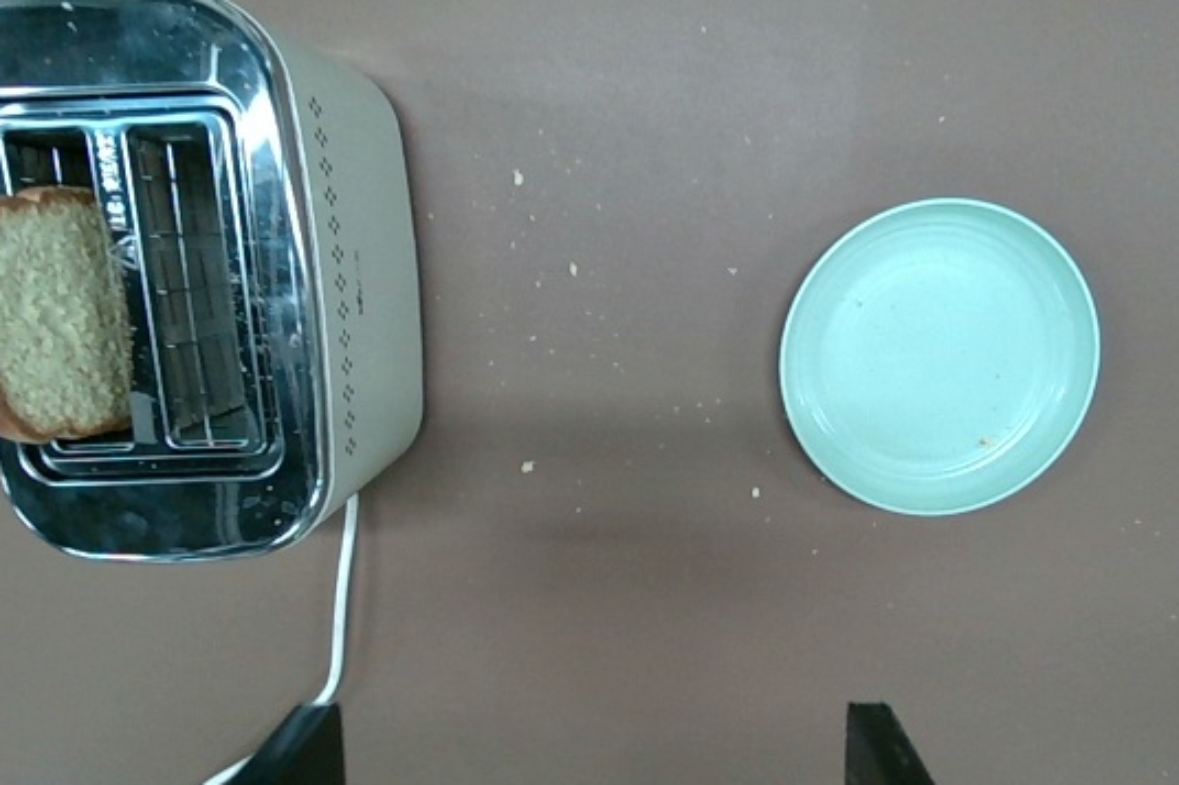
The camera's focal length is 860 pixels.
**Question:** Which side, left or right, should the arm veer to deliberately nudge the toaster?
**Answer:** Left

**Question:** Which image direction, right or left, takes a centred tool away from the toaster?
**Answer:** Right

